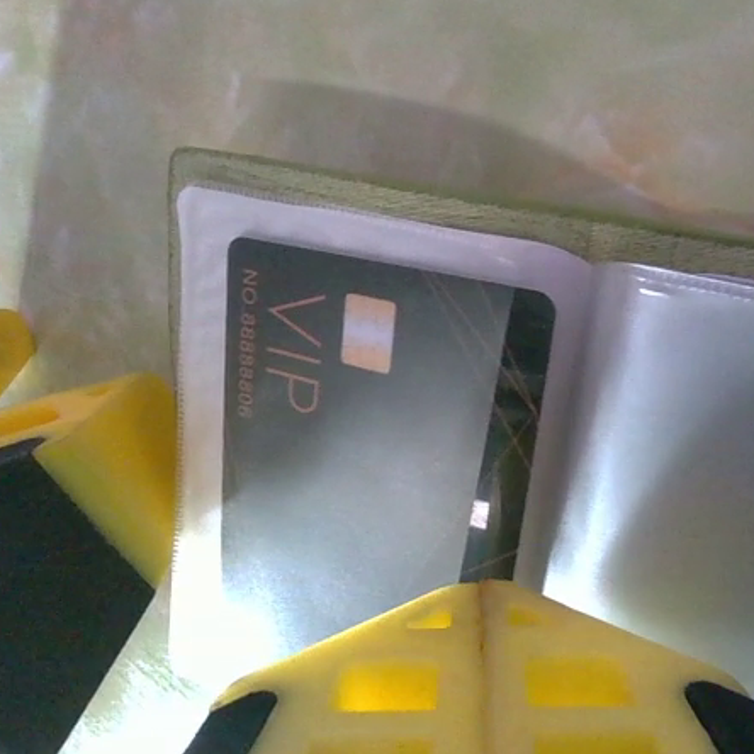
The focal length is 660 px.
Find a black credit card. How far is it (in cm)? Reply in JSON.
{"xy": [386, 382], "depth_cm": 10.7}
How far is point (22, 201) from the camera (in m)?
0.192
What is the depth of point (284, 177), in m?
0.129
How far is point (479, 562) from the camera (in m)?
0.104
